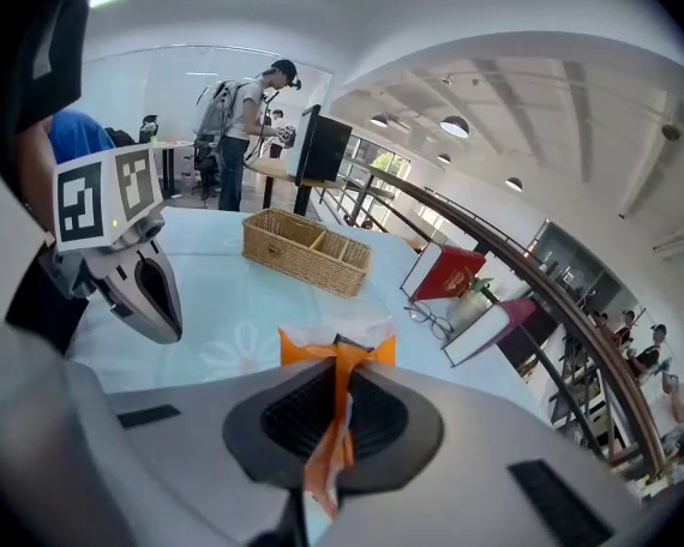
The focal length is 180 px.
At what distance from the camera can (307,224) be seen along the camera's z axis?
469 mm

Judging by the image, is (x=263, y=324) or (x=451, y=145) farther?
(x=451, y=145)

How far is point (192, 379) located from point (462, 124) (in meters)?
3.808

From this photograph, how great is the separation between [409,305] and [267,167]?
58.81 inches

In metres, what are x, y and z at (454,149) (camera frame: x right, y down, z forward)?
(3.525, -3.896, 4.460)

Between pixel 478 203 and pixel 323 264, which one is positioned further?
pixel 478 203

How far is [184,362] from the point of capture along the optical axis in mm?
200

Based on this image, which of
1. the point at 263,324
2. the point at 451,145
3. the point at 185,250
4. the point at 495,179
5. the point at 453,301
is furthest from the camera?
the point at 451,145

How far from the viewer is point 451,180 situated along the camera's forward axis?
501.0 cm

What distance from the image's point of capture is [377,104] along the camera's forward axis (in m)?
3.535

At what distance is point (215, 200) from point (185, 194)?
1.770 feet

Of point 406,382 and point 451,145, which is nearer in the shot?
point 406,382

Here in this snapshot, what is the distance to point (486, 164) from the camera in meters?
3.905

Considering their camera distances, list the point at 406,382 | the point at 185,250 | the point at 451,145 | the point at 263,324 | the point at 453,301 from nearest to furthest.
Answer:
the point at 406,382 < the point at 263,324 < the point at 185,250 < the point at 453,301 < the point at 451,145

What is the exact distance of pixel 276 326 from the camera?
0.307 m

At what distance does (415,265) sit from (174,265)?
1.923 ft

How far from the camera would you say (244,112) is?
3.348 feet

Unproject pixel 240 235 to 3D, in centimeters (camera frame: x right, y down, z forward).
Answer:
(-29.2, -10.8, 47.7)

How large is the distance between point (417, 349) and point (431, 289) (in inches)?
7.57

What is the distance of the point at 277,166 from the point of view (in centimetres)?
141.5

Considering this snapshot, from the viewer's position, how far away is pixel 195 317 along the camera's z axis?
0.259 metres

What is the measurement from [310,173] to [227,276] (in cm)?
119.8

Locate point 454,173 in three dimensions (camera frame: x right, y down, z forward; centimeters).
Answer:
(370.7, -330.4, 494.8)
